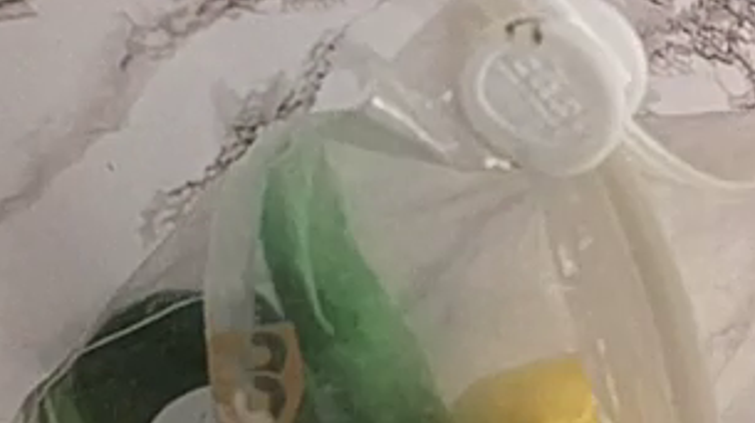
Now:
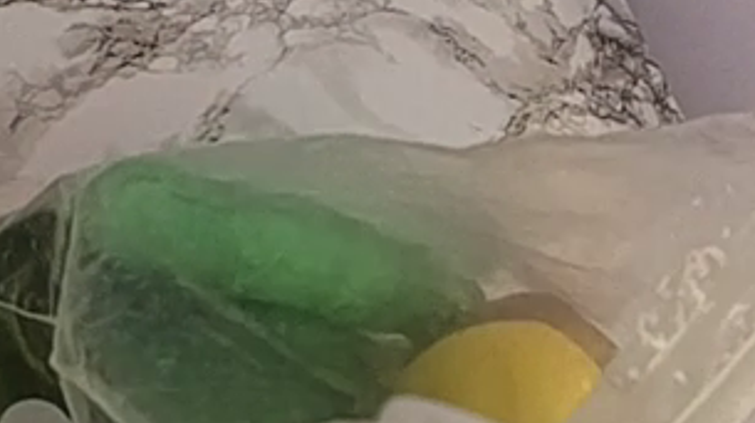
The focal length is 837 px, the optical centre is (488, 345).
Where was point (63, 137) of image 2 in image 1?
[172, 74]
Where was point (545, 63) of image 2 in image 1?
[649, 3]
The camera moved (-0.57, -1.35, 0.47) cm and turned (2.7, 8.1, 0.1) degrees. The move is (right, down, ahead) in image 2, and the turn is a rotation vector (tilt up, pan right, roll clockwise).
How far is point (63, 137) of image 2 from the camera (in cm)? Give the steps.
Match in image 1: (172, 74)
Lens distortion: too large to triangulate
Depth ≈ 27.3 cm
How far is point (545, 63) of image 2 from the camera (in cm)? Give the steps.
Match in image 1: (649, 3)
Lens distortion: too large to triangulate
Depth ≈ 49.0 cm
